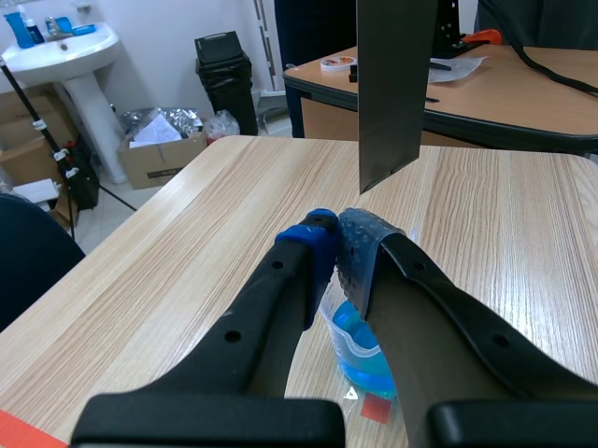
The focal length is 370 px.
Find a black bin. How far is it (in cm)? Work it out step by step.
Location: (224, 65)
Edge pixels: (204, 86), (251, 82)
Span in the image = √((251 − 204)² + (86 − 82)²) = 47 px
True span ≈ 27.9 cm
Distance = focal length × true span ÷ span in the image = 370 × 27.9 ÷ 47 = 219.6 cm
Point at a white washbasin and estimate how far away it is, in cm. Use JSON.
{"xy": [62, 51], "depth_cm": 186.6}
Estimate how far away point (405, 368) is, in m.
0.093
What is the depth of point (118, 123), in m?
2.123
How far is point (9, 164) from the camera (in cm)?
178.7
